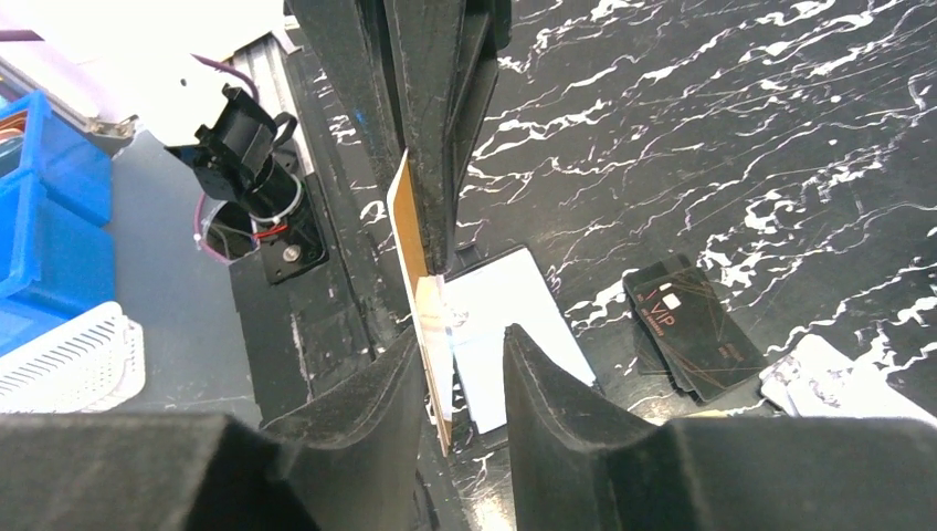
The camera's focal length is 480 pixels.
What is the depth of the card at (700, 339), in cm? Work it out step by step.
True size ≈ 9.5 cm
Edges: (656, 278), (734, 386)
Size in pixels = √((734 − 656)² + (386 − 278)²) = 133 px
Distance = focal length × true size ÷ size in pixels = 480 × 9.5 ÷ 133 = 34.3 cm
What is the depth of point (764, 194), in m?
0.406
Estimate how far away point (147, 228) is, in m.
0.595
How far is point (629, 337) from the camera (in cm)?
38.4
